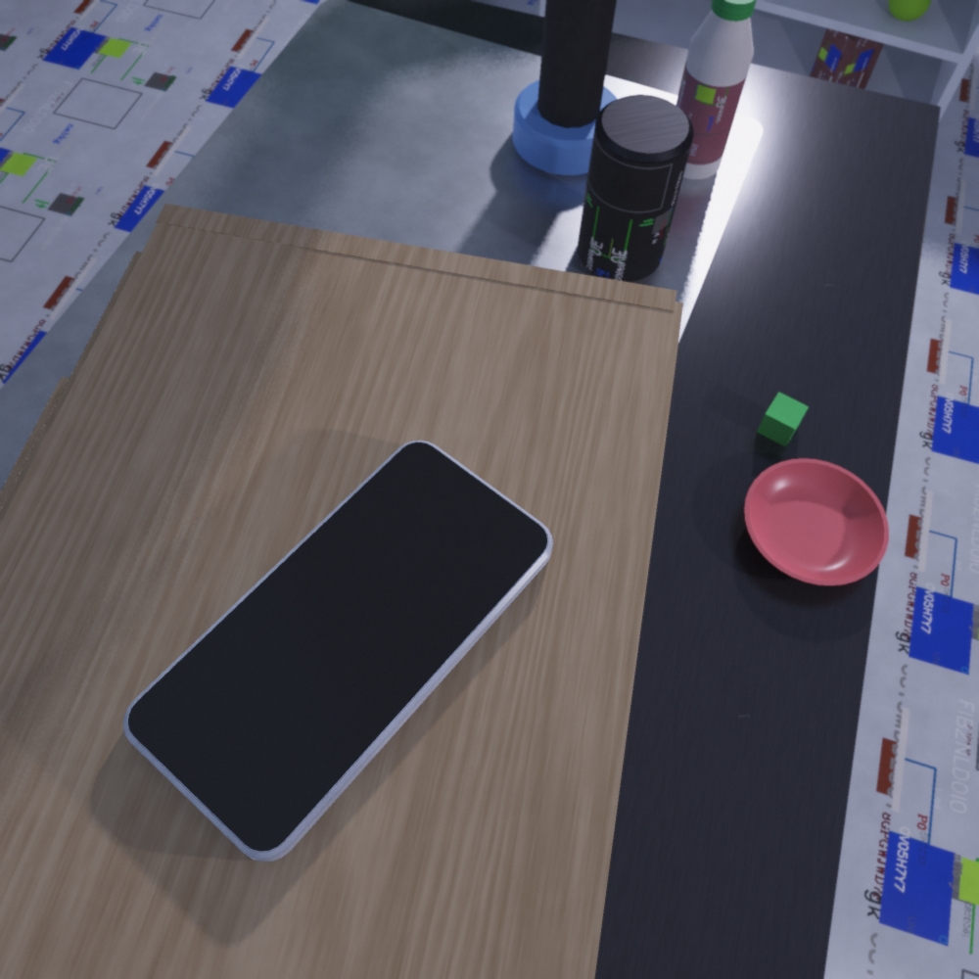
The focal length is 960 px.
Operator: How far from the cube at (782, 419) is the bottle at (716, 81)?
Robot: 26.3 cm
Operator: Say the depth of the cube at (782, 419).
Robot: 64.5 cm
Operator: What distance is the bottle at (716, 81) from the camera at?
Robot: 70.9 cm
Operator: Tell which is farther away: the can at (632, 185) or the spot at pixel (294, 679).
Robot: The can at (632, 185)
Operator: Which sits further from the lens, the spot at pixel (626, 270) or the spot at pixel (535, 61)?
Robot: The spot at pixel (535, 61)
Operator: How far off is the bowl at (816, 522) from whoever took this picture?
Robot: 62.7 cm
Operator: How far off is the spot at pixel (271, 493) from whoever took this picture?
Robot: 35.3 cm
Operator: In this picture, how far from the camera is the spot at pixel (655, 176)?
Robot: 63.8 cm
